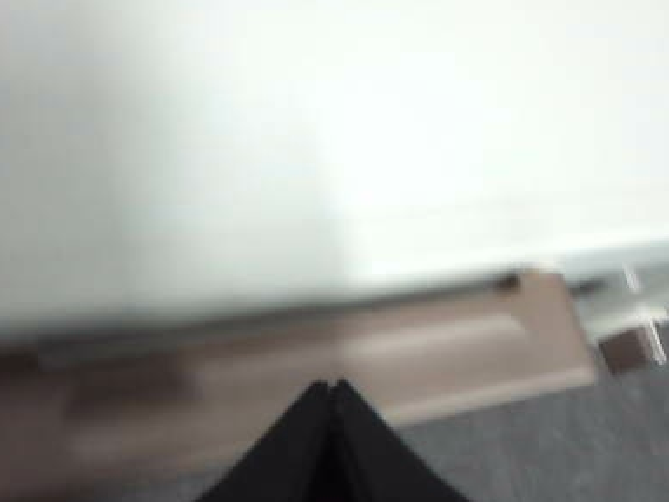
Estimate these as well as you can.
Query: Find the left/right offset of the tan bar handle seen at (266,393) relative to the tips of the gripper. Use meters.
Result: left by 0.014 m
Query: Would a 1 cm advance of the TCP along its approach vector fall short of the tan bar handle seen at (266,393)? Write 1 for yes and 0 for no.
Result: 1
